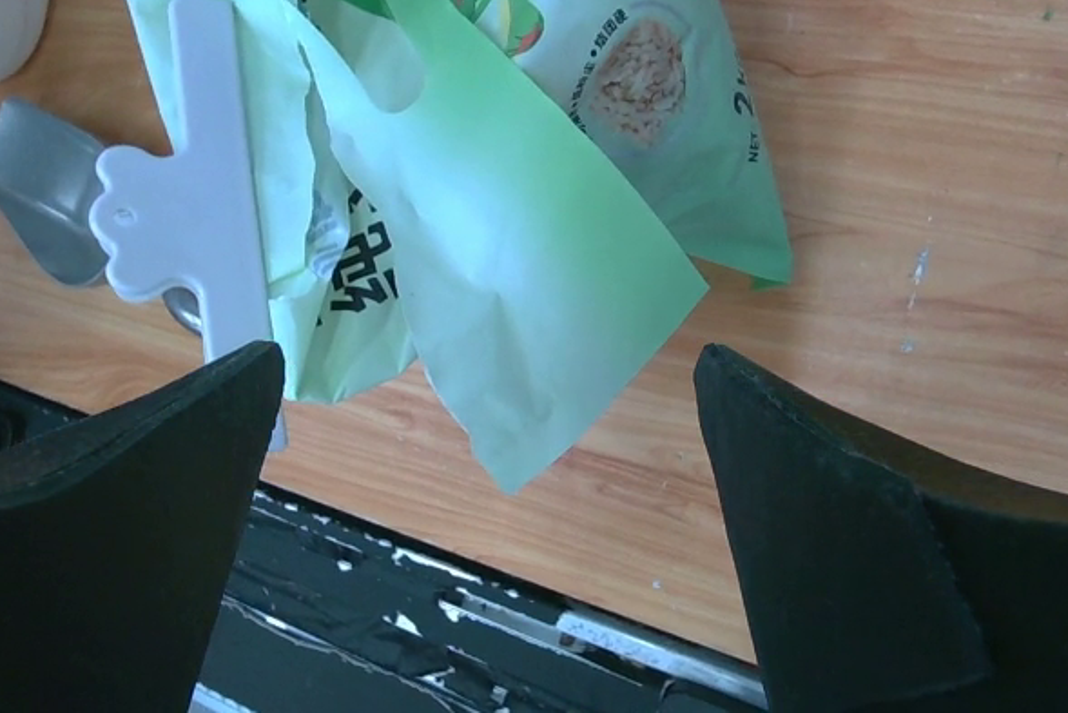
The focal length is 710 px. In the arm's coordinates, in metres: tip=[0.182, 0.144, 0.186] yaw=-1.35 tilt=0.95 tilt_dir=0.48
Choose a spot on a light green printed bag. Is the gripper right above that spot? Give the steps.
Light green printed bag: at (541, 285)
Spot straight below the gripper: (550, 350)
Error right in the picture ~ -0.002 m
Error up in the picture ~ 0.018 m
Picture right, in the arm's axes = (cos(yaw), sin(yaw)) = (cos(-1.35), sin(-1.35)) = (0.219, -0.976)
Picture up, in the arm's axes = (-sin(yaw), cos(yaw)) = (0.976, 0.219)
Move = error right * picture right + error up * picture up = -0.002 * (0.219, -0.976) + 0.018 * (0.976, 0.219) = (0.017, 0.006) m
Target = tip + move = (0.182, 0.144) + (0.017, 0.006) = (0.199, 0.150) m
Distance to move = sqrt(0.017**2 + 0.006**2) = 0.018 m
Lined up (within 0.02 m)? 0.018 < 0.02, so yes
